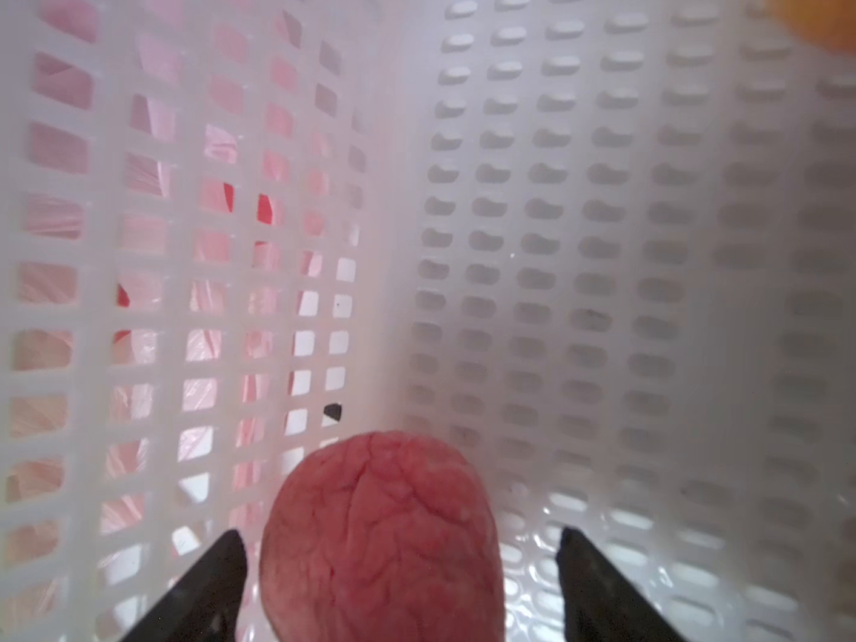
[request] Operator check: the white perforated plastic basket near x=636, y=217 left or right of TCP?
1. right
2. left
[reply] 1. right
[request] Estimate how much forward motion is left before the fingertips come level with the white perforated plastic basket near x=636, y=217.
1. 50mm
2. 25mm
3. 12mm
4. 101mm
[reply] 1. 50mm
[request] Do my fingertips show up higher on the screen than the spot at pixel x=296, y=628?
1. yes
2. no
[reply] 1. yes
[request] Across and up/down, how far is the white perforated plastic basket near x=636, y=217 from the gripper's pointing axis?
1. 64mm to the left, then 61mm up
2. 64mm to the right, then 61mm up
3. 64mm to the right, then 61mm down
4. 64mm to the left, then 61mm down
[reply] 2. 64mm to the right, then 61mm up
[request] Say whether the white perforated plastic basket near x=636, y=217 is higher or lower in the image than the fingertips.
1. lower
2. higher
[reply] 2. higher
